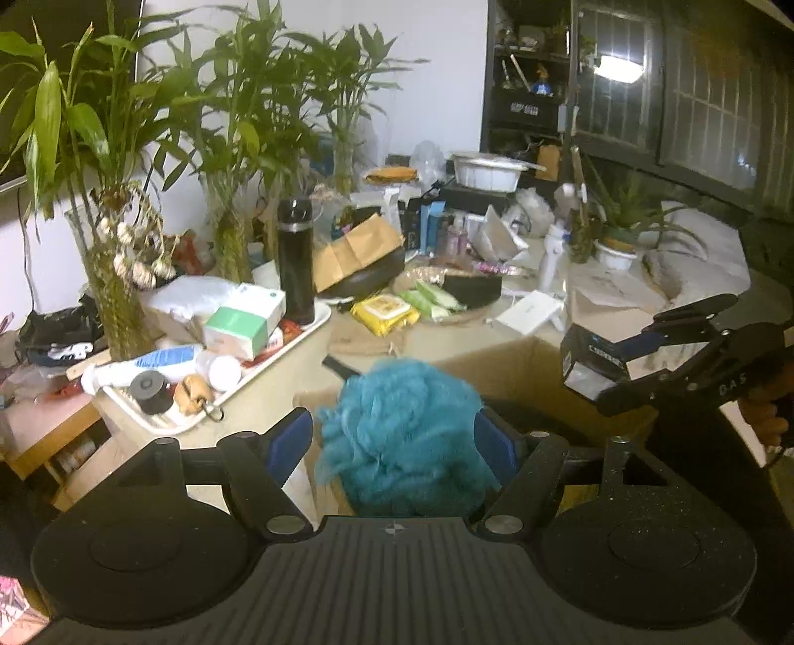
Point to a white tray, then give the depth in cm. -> x=278, y=357, 59.4 cm
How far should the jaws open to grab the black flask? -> roughly 6.3 cm
